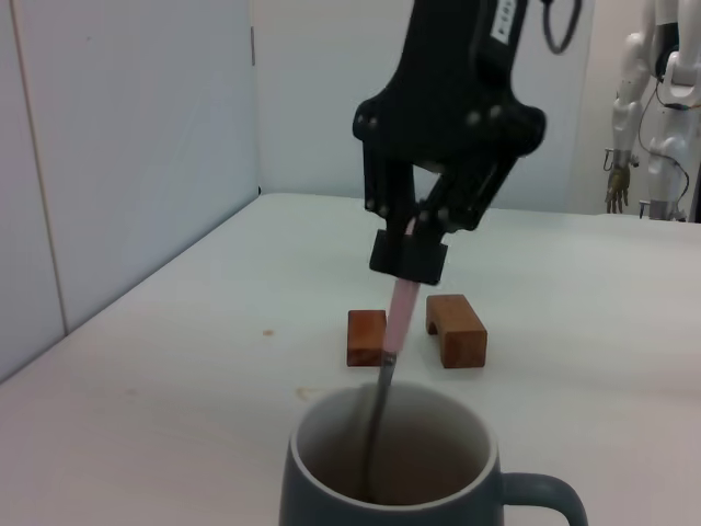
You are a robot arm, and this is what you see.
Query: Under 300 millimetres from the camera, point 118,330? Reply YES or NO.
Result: NO.
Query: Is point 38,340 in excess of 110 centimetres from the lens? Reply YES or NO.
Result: NO.
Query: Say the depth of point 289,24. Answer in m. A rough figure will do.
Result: 0.81 metres.
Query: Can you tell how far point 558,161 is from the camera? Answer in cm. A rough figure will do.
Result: 81 centimetres.
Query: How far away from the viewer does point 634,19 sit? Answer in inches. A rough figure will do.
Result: 86 inches.
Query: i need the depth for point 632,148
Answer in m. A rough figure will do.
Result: 2.32 metres.
